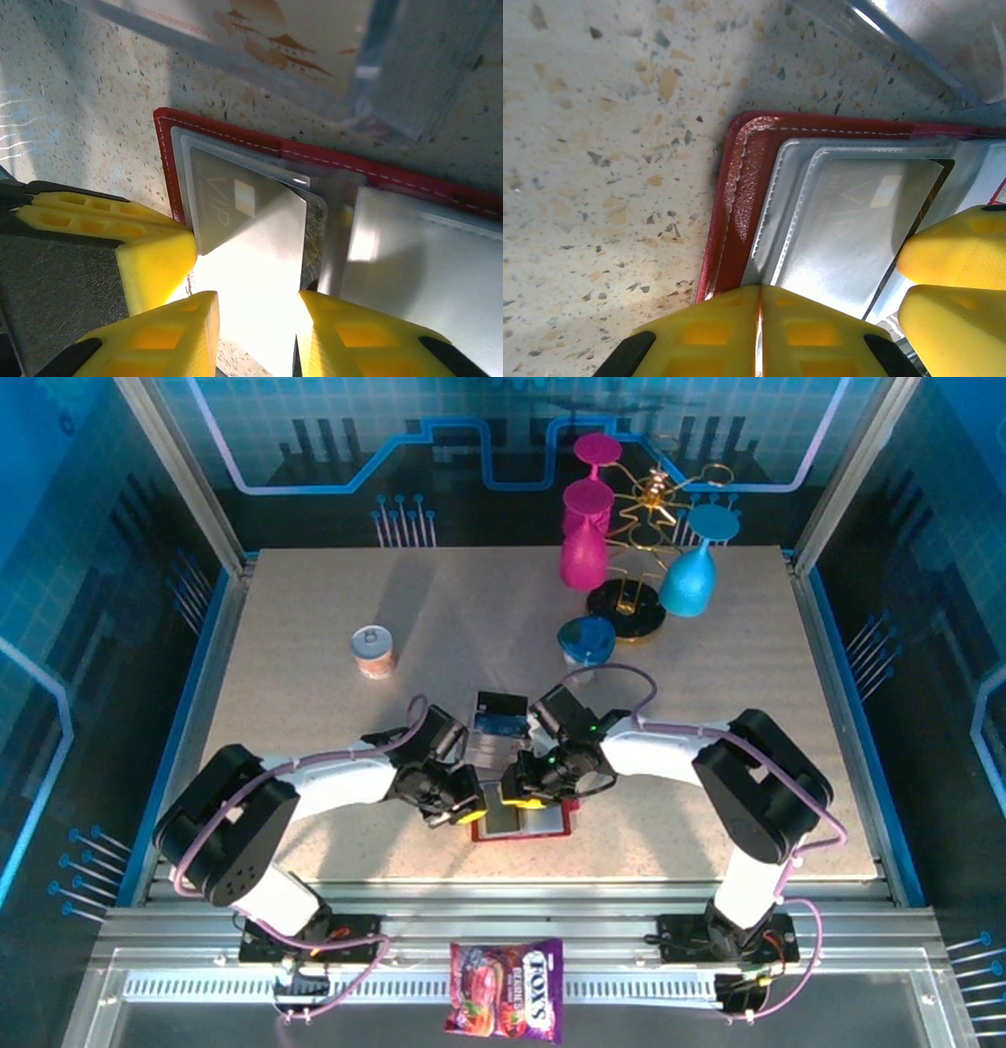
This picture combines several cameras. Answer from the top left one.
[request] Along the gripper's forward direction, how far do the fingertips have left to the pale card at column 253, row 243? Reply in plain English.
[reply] The gripper's remaining advance to be level with the pale card at column 253, row 243 is 1.7 centimetres.
